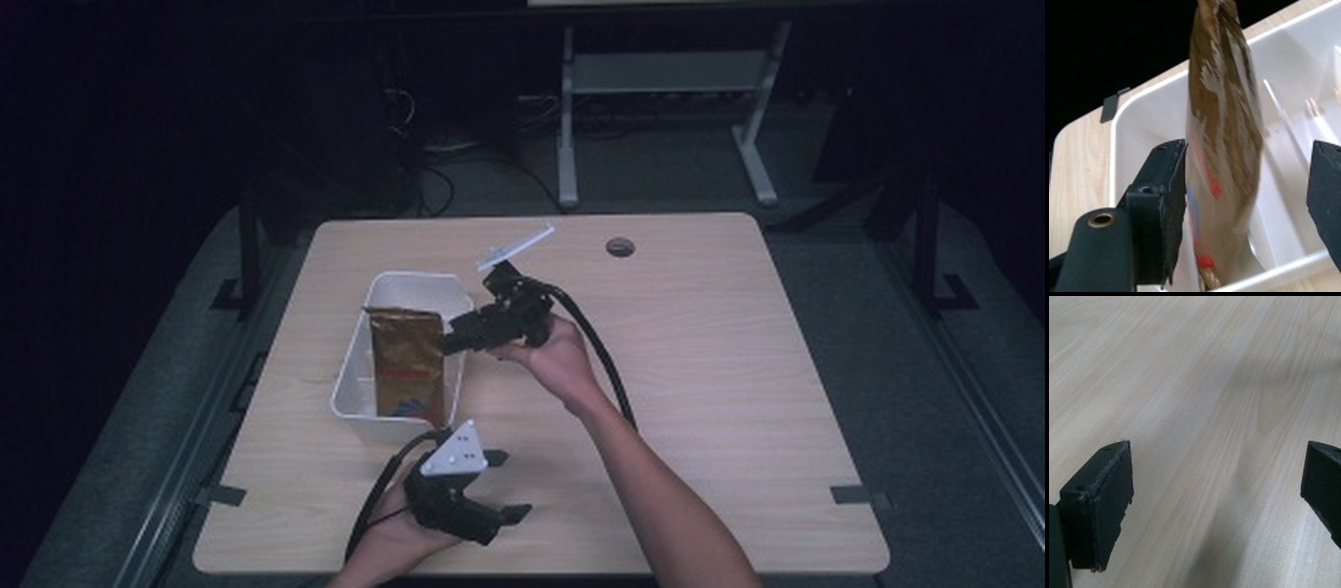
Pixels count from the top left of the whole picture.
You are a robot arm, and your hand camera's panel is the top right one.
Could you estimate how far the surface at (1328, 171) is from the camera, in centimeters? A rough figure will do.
9
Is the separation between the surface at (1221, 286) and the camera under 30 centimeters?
Yes
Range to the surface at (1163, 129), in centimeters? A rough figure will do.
27
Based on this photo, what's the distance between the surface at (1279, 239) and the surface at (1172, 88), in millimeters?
136
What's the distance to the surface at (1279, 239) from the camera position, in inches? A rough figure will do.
9
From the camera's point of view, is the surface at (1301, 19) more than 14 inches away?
No
